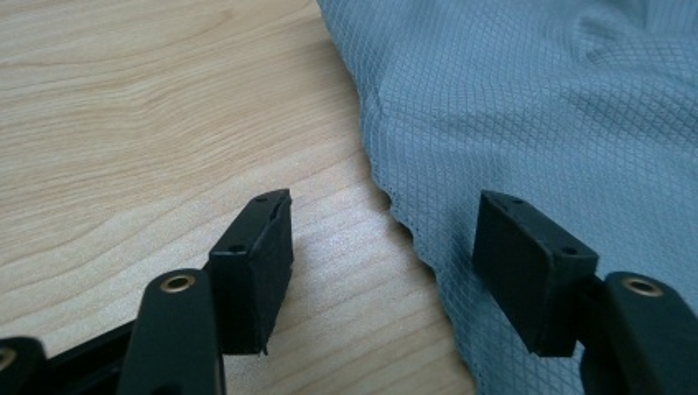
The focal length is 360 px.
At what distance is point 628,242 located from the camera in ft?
0.307

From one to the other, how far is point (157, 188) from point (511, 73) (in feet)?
0.434

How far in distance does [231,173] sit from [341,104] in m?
0.050

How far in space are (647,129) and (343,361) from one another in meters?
0.114

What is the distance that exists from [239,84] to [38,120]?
2.99 inches

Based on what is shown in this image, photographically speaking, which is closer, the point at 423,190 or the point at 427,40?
the point at 423,190

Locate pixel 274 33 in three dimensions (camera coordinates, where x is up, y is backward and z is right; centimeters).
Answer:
(7.5, -16.2, -3.4)

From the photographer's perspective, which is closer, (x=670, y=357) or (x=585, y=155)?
(x=670, y=357)

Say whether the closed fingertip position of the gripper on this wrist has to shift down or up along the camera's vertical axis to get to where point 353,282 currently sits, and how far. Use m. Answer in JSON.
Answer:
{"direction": "down", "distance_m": 0.018}

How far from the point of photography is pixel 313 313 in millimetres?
98

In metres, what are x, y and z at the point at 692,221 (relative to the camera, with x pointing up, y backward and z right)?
(-0.007, -0.096, 0.093)

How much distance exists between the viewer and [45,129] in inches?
5.20

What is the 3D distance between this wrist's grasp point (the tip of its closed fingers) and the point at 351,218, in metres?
0.010

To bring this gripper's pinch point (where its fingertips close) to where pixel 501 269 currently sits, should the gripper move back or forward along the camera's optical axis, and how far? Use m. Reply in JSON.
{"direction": "back", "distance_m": 0.034}

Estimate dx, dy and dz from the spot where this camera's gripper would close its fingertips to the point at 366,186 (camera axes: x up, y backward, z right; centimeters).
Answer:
(1.0, -0.3, -0.5)

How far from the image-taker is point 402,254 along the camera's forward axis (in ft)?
0.347

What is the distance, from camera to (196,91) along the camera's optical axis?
0.469ft

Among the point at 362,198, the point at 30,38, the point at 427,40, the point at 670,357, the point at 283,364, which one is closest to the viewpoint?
the point at 670,357

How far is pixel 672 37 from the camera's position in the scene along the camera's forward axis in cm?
13.5

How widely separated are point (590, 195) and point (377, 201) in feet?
0.199

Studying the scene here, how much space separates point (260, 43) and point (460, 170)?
10.8 cm

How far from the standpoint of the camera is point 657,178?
10.1 centimetres

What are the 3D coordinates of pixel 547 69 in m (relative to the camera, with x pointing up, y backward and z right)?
(0.047, -0.132, 0.075)

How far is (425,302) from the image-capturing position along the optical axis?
0.098 metres

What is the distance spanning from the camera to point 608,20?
0.152 meters

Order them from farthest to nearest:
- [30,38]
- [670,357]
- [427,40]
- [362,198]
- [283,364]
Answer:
[30,38] → [427,40] → [362,198] → [283,364] → [670,357]

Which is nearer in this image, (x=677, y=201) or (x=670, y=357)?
(x=670, y=357)
